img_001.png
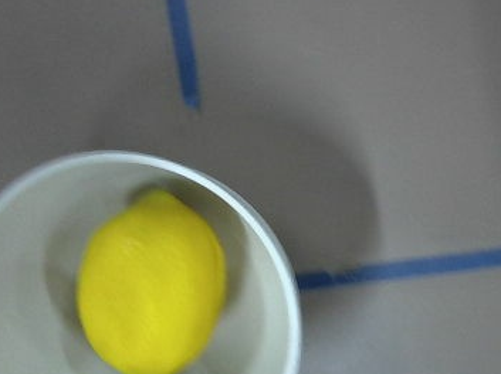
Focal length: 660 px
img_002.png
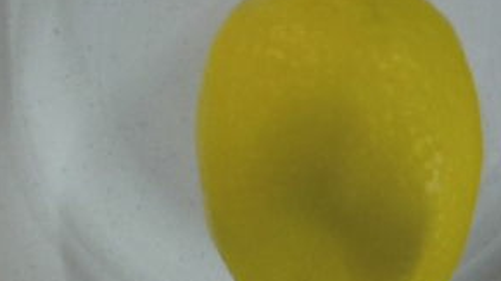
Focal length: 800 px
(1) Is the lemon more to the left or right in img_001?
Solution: left
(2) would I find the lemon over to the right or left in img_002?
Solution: right
